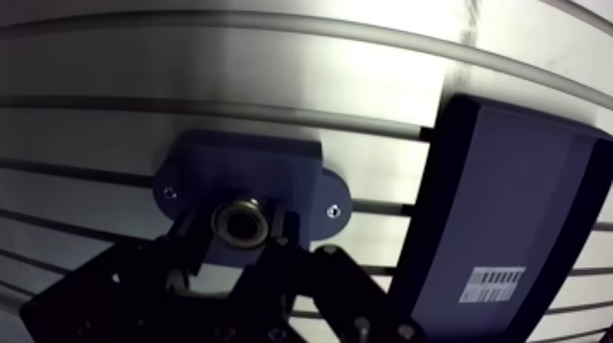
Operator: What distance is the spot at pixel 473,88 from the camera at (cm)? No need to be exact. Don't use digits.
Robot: seventeen centimetres
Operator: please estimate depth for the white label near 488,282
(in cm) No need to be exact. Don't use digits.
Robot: twenty-three centimetres
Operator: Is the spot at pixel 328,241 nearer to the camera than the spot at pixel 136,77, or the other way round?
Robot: the spot at pixel 136,77
